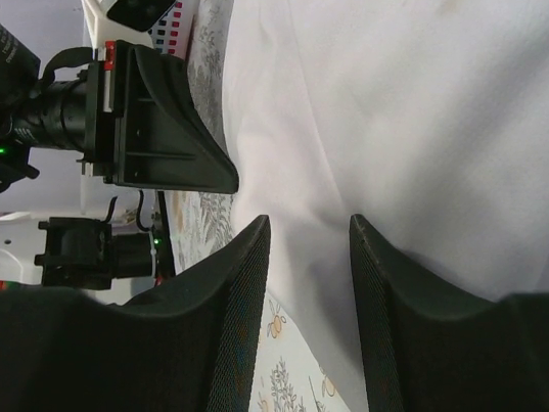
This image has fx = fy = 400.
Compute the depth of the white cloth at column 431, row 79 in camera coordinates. 10.6 centimetres
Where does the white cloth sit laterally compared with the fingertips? right by 3.3 centimetres
